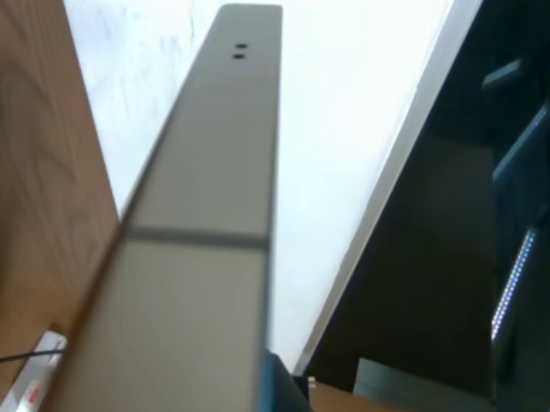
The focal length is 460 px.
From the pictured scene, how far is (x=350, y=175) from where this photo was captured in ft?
1.749

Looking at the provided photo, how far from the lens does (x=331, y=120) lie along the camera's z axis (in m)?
0.472

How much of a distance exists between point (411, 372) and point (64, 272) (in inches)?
31.99

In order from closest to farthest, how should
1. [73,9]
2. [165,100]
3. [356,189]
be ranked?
1. [73,9]
2. [165,100]
3. [356,189]

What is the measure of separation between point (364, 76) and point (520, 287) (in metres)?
0.569

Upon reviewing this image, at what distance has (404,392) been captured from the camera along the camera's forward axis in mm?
1042

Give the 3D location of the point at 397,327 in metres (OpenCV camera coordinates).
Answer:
(0.246, 0.248, 0.971)

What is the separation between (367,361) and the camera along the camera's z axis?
107.7 centimetres

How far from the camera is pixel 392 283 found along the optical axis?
0.858 meters

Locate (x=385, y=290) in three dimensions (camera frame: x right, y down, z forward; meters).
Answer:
(0.201, 0.156, 0.878)

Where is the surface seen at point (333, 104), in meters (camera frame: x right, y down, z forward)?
(0.054, -0.097, 0.454)

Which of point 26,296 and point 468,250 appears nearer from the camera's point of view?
point 26,296

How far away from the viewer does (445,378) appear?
42.49 inches

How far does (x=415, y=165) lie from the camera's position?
64.9cm

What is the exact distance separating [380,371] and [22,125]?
0.918 meters

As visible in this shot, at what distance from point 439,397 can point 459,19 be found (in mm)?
901

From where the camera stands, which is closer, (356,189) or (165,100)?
(165,100)

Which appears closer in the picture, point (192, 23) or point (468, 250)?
point (192, 23)

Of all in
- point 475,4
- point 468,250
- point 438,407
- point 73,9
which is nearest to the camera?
point 475,4

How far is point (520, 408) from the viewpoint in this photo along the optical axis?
1.063m

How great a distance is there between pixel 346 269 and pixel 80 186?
0.402m

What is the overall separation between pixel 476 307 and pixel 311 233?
41.7cm

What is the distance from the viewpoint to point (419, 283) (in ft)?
2.777
